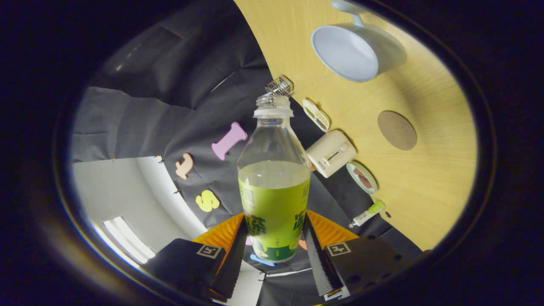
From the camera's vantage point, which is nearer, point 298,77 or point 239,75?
point 298,77

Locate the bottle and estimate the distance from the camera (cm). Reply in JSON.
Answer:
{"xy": [274, 183], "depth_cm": 9.6}

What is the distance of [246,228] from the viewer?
121mm

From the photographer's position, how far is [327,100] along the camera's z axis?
47.3cm

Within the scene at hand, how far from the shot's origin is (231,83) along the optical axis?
87.1 centimetres

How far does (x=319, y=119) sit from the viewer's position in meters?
0.65

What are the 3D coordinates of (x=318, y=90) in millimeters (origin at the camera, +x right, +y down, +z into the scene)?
(166, -296, 463)

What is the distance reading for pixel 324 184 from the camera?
781 mm

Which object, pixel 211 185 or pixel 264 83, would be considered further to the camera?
pixel 211 185

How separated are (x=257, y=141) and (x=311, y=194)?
79.9cm

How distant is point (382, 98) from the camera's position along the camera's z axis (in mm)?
199

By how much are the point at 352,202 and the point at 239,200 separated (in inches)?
31.77

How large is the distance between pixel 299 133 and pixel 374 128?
0.50 meters

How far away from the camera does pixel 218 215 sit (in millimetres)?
1028

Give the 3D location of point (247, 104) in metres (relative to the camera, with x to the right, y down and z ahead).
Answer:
(-0.194, -0.400, 0.865)

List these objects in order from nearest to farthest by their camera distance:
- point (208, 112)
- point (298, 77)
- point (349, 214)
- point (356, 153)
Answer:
point (298, 77)
point (356, 153)
point (349, 214)
point (208, 112)

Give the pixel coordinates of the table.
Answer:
(425, 170)

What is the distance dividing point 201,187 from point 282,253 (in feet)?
3.79

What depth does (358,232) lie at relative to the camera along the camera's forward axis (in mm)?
697
